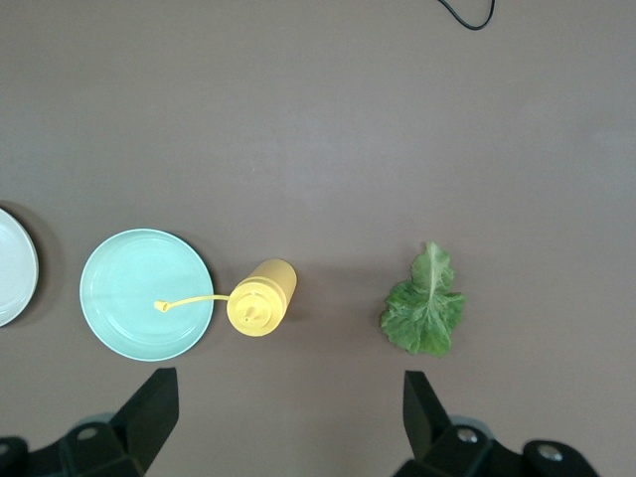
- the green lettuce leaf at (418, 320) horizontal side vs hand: Right.
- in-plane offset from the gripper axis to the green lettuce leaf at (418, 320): 15.9 centimetres right and 10.4 centimetres down.
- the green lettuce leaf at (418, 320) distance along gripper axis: 38.9 centimetres.
